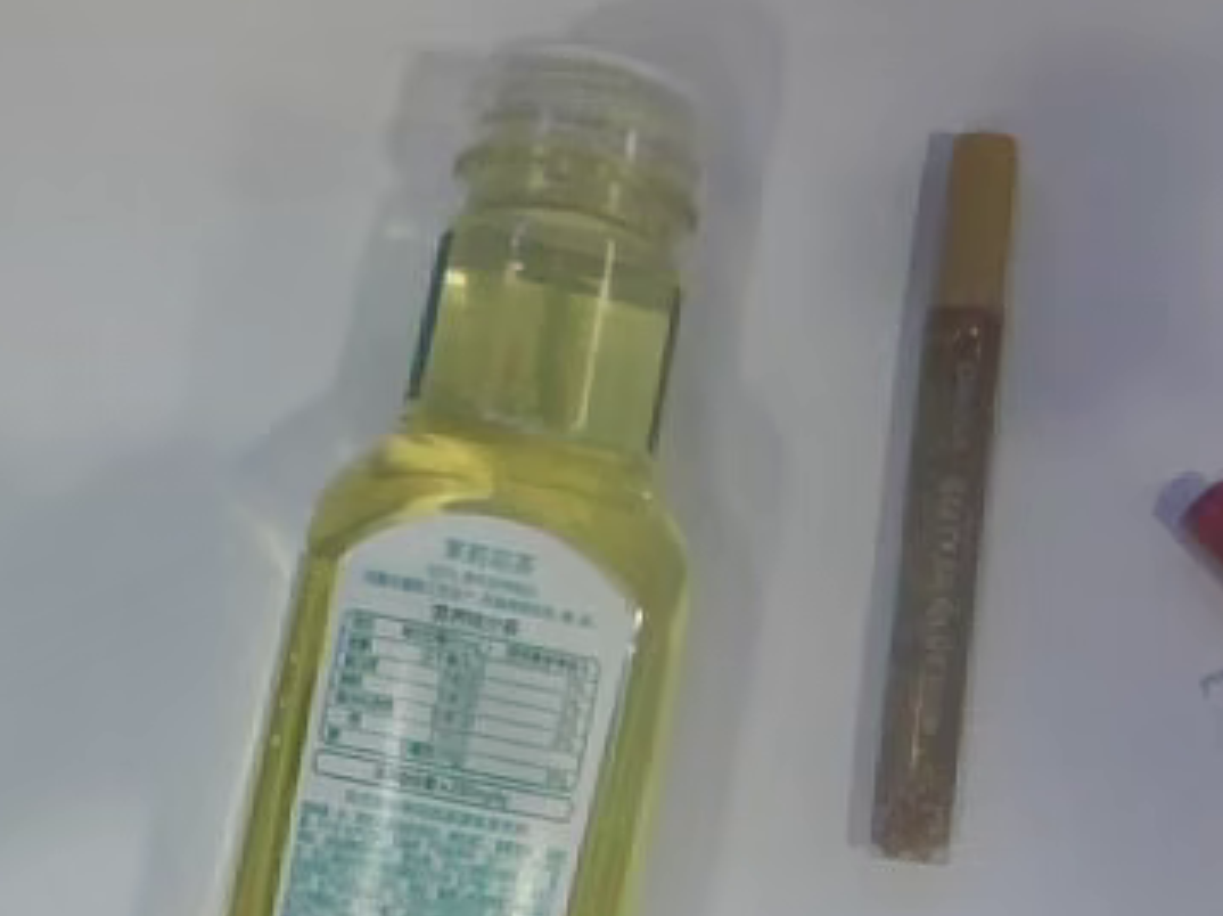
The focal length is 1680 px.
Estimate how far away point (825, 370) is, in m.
0.310
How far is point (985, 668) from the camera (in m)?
0.310
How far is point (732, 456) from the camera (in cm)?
30.8
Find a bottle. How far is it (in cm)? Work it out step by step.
Pixel: (473, 780)
Edge pixels: (271, 689), (657, 763)
Apparent span = sqrt((657 - 271)**2 + (763 - 689)**2) = 393 px
True span ~ 5.8 cm
Depth = focal length * true span / apparent span = 1680 * 5.8 / 393 = 24.8 cm
